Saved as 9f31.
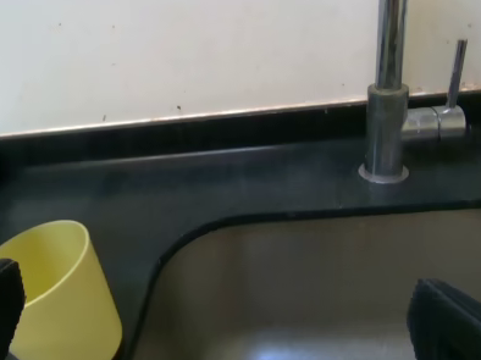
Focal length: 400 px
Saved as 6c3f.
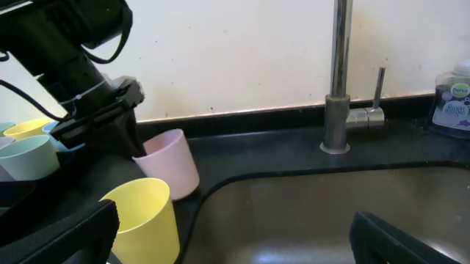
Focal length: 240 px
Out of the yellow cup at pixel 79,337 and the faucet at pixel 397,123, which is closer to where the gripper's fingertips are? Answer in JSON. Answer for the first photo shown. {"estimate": "yellow cup"}
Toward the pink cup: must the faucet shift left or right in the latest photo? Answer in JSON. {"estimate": "left"}
